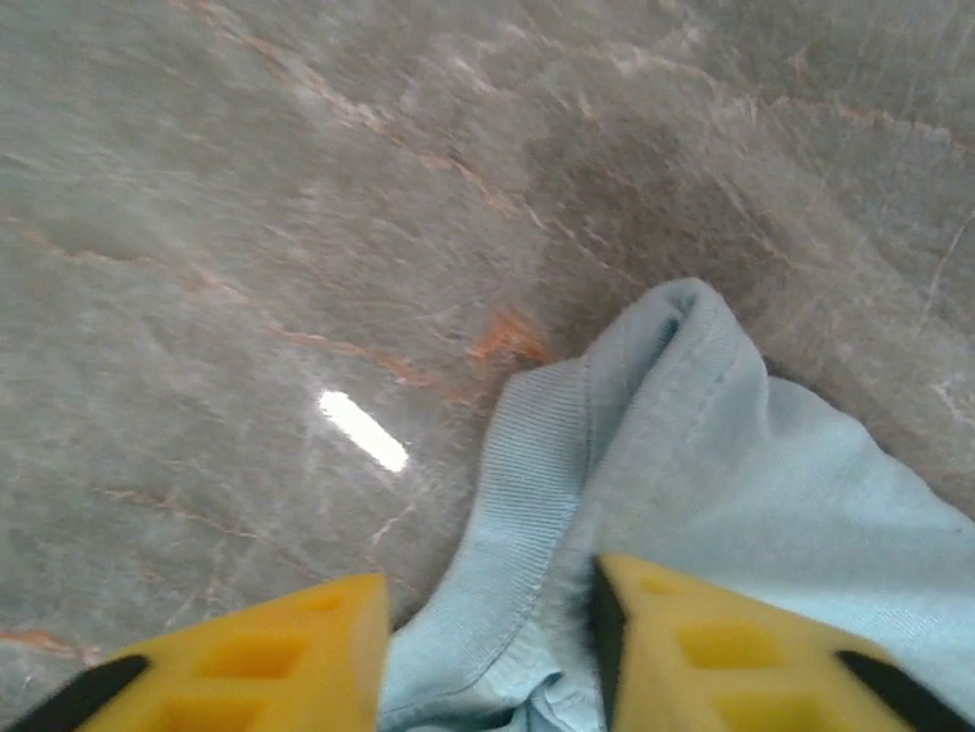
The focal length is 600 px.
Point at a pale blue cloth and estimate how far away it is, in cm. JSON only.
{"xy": [658, 449], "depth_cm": 9.7}
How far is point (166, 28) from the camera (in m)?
0.12
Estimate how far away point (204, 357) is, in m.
0.13
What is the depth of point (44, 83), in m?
0.12
